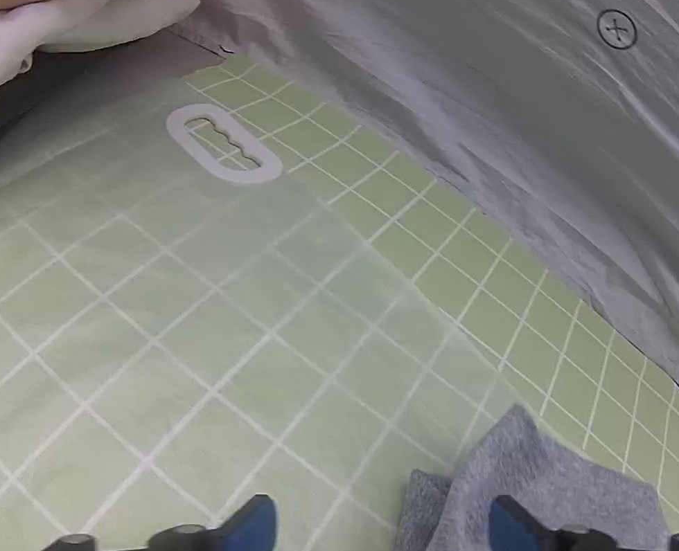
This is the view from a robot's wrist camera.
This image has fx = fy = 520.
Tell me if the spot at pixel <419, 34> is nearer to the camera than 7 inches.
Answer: no
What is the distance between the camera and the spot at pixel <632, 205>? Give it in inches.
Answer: 13.9
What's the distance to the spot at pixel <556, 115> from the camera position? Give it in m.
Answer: 0.353
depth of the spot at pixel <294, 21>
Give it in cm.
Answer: 42.0
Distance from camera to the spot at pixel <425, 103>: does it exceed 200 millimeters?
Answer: yes
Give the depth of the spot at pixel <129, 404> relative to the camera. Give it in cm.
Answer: 21.1
